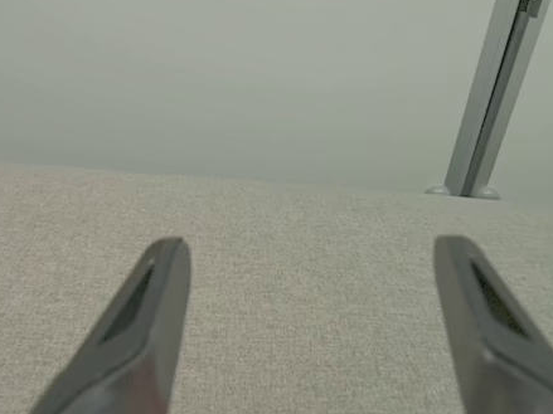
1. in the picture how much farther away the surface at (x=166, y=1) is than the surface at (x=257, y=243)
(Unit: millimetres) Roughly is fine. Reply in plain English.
The gap is 272 mm.
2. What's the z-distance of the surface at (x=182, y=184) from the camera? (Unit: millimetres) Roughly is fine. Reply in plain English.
It's roughly 454 mm from the lens.
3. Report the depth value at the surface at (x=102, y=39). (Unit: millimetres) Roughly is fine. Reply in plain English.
About 667 mm from the camera.
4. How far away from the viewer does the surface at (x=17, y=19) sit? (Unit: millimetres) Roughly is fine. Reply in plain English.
Depth: 652 mm.
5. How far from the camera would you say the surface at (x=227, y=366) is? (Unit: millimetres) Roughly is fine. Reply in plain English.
It's about 283 mm away.
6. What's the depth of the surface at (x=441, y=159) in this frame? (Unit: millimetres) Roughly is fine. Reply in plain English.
Around 762 mm.
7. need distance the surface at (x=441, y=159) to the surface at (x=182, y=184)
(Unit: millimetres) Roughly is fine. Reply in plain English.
About 416 mm.
